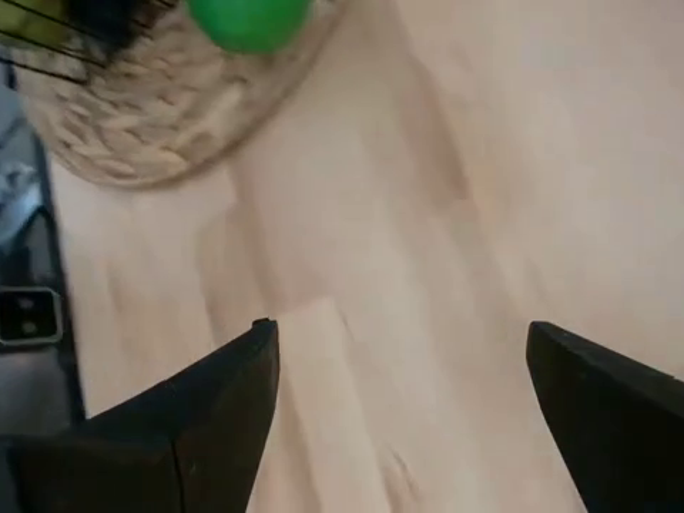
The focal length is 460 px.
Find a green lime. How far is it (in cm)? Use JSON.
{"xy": [248, 26], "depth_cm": 23.1}
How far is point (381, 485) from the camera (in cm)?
23.8
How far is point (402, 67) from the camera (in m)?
0.25
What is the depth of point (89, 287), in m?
0.37
